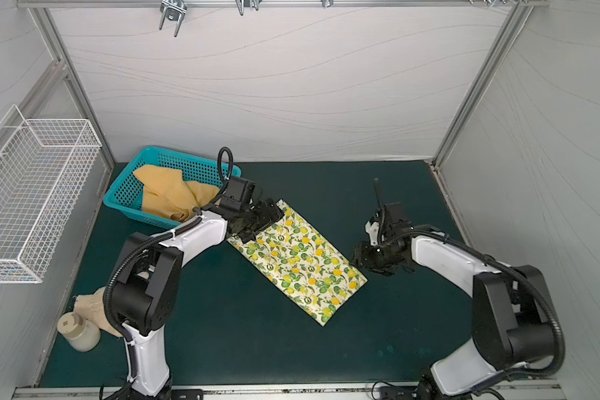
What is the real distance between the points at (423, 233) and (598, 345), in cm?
27.7
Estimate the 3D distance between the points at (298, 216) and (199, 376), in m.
0.521
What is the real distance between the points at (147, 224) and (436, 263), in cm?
79.7
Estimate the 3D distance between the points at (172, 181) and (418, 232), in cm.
74.4
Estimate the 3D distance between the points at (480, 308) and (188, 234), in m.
0.460
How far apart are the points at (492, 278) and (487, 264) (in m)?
0.054
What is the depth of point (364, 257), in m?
0.843
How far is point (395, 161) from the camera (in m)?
1.294
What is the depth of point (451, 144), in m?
1.191
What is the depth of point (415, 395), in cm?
76.1
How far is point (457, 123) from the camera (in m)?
1.130
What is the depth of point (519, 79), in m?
0.907
